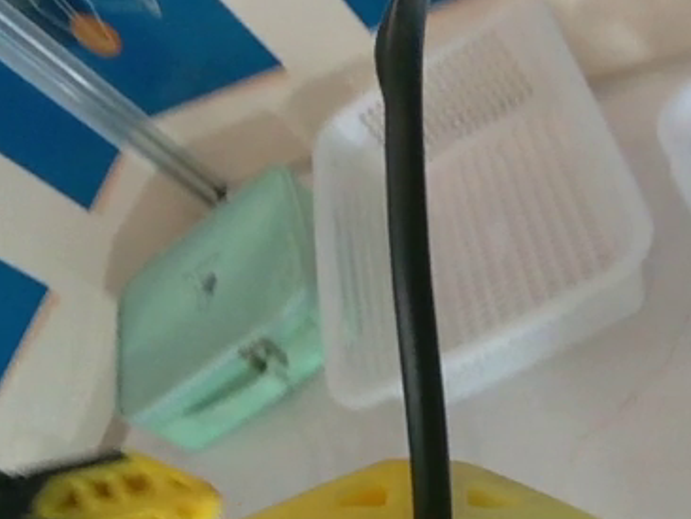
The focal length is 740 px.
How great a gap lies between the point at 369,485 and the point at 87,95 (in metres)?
0.959

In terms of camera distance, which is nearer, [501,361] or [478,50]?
[501,361]

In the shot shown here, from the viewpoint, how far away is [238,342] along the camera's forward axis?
68.7 cm

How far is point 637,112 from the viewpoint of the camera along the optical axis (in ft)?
2.118

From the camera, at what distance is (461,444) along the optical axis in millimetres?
584

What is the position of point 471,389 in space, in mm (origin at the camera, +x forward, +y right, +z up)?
(593, 101, -104)

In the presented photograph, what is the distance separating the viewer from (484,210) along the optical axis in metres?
0.694

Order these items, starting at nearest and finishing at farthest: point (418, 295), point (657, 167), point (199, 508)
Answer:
1. point (418, 295)
2. point (199, 508)
3. point (657, 167)

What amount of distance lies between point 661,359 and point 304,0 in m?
0.489

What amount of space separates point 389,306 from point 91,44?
50.8 cm

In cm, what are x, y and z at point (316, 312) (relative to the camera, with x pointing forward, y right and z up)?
(68.4, -2.5, -4.8)

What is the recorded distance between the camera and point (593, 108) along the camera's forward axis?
1.763 feet

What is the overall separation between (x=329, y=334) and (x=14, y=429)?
1.522 ft

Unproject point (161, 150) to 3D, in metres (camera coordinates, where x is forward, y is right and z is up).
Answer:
(1.027, -0.247, 0.149)

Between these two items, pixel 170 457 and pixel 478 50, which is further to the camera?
pixel 170 457

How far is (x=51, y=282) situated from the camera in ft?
3.005

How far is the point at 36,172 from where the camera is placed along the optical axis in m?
0.917

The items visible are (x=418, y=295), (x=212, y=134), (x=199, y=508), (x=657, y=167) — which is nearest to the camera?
(x=418, y=295)

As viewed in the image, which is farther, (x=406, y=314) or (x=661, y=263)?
(x=661, y=263)

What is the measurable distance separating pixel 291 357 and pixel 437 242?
175 mm

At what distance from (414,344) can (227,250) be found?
0.725m

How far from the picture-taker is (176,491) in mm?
294

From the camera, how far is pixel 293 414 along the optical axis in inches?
28.56
